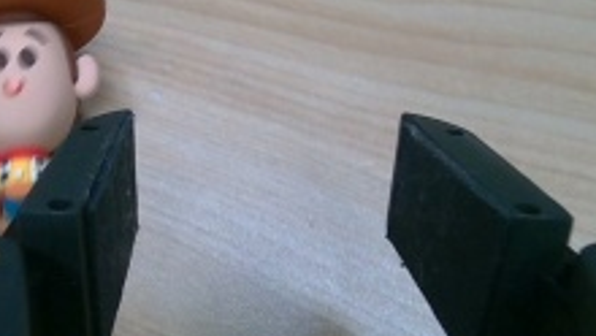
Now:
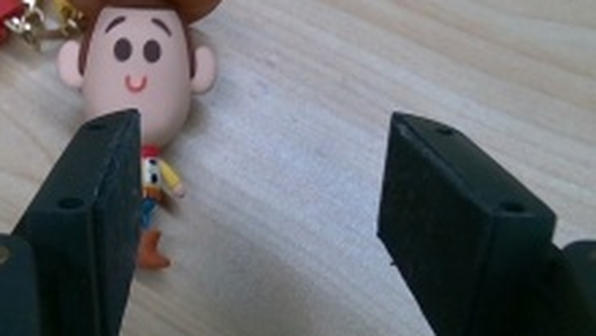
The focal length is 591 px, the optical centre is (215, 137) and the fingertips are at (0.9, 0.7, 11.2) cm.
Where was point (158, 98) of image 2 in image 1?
[36, 100]
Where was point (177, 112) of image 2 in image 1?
[60, 113]
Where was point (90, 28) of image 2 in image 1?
out of view
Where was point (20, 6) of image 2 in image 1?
out of view
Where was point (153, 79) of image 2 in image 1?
[29, 83]
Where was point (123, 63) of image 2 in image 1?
[0, 73]
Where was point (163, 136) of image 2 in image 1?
[49, 136]
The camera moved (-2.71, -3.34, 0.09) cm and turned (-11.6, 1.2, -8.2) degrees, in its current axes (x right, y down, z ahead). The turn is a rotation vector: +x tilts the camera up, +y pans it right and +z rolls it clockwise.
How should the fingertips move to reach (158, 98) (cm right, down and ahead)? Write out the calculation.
Match in image 1: (36, 100)
Lens distortion: small
With the camera's turn undone = (36, 100) rotated by (11.6, -1.2, 8.2) degrees = (31, -51)
Disparity in y = -51 - 98 = -149 px
Pixels from centre = -51 - 137 = -188 px
Depth = (focal length * move down - pixels from centre * move ahead) / disparity = (591 * (-3.34) - (-188) * 0.09) / (-149) = (-1973.94 - (-16.92)) / (-149) = -1957.02 / (-149) = 13.1 cm
Right of the camera = (x - centre x) * depth / focal length = (158 - 215) * 13.1 / 591 = -1.3 cm
Down from the camera = (y - centre y) * depth / focal length = (98 - 137) * 13.1 / 591 = -0.9 cm
From the fingertips = (right, down, depth) - fingertips = (-1.3, -0.9, 13.1) - (0.9, 0.7, 11.2) = (-2.2, -1.6, 1.9) cm
Between the fingers? no
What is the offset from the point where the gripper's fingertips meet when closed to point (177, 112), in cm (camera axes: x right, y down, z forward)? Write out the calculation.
Match in image 1: (60, 113)
Lens distortion: small
With the camera's turn undone = (60, 113) rotated by (11.6, -1.2, 8.2) degrees = (55, -34)
Disparity in y = -34 - 112 = -146 px
Pixels from centre = -34 - 137 = -171 px
Depth = (focal length * move down - pixels from centre * move ahead) / disparity = (591 * (-3.34) - (-171) * 0.09) / (-146) = (-1973.94 - (-15.39)) / (-146) = -1958.55 / (-146) = 13.4 cm
Right of the camera = (x - centre x) * depth / focal length = (177 - 215) * 13.4 / 591 = -0.9 cm
Down from the camera = (y - centre y) * depth / focal length = (112 - 137) * 13.4 / 591 = -0.6 cm
From the fingertips = (right, down, depth) - fingertips = (-0.9, -0.6, 13.4) - (0.9, 0.7, 11.2) = (-1.8, -1.3, 2.2) cm
Between the fingers? no
